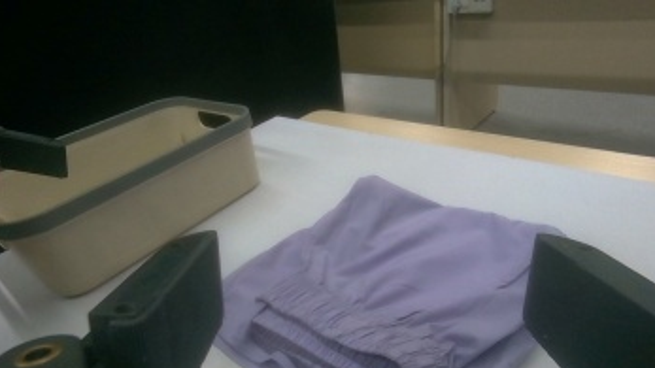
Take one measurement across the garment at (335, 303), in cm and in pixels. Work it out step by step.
Physical size ≈ 22.2 cm
Edges: (231, 274), (525, 358)
Apparent size = sqrt((525 - 231)^2 + (358 - 274)^2) = 306 px
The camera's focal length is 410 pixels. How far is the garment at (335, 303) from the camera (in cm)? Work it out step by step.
Depth = focal length * physical size / apparent size = 410 * 22.2 / 306 = 29.7 cm
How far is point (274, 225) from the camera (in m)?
0.423
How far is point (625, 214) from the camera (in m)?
0.357
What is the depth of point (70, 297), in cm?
37.2
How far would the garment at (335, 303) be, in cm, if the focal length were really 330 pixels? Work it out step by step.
Depth = focal length * physical size / apparent size = 330 * 22.2 / 306 = 23.9 cm
